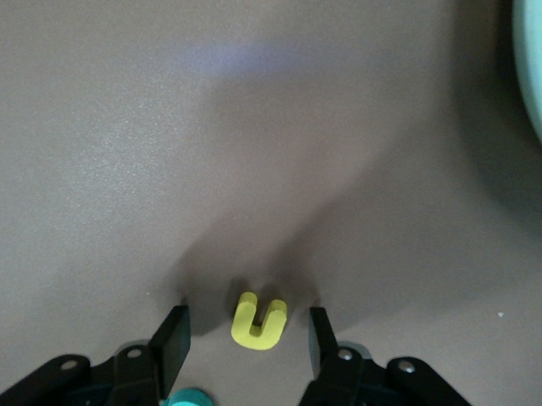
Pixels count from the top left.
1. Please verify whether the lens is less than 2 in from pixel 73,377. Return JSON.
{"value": false}
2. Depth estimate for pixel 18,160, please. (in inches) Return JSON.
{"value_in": 5.3}
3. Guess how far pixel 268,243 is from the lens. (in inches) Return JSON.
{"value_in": 5.6}
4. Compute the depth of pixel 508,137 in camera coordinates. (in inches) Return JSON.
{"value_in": 5.0}
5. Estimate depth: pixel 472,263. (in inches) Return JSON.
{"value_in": 5.7}
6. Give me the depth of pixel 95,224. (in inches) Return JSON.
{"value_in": 5.6}
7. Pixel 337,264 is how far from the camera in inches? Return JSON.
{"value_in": 5.7}
